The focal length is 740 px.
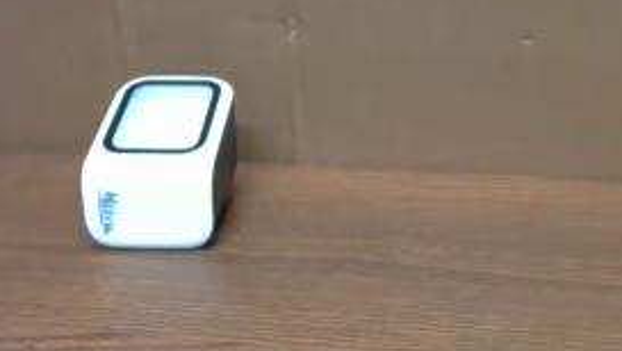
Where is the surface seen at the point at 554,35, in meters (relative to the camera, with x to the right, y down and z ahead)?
(0.192, -0.110, 0.563)

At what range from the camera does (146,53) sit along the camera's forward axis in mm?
658

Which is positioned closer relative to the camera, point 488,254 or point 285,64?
point 488,254

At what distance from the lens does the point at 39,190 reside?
0.635 m

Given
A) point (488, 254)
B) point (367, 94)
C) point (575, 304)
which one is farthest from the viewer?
point (367, 94)

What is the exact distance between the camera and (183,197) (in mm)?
511

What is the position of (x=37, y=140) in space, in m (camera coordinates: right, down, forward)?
(-0.247, -0.032, 0.721)

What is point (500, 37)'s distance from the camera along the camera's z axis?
57.5 centimetres

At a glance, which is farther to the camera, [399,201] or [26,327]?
[399,201]

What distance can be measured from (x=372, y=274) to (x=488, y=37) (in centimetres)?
22.3

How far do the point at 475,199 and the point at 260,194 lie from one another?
0.172 meters

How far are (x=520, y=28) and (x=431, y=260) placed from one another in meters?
0.206

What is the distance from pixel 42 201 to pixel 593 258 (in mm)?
424

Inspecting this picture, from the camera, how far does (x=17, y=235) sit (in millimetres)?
563

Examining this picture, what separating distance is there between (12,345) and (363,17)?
1.129ft

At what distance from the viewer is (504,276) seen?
47.2cm

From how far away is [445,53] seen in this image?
59.1 centimetres

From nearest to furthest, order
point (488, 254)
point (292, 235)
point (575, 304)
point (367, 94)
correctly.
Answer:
1. point (575, 304)
2. point (488, 254)
3. point (292, 235)
4. point (367, 94)

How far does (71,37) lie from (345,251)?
32.3 centimetres

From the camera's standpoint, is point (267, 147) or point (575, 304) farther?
point (267, 147)

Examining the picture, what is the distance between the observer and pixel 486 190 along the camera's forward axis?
591 millimetres

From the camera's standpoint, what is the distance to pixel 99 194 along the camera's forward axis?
0.517m

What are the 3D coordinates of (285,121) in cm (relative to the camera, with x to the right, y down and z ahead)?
(-1.9, -4.6, 65.0)
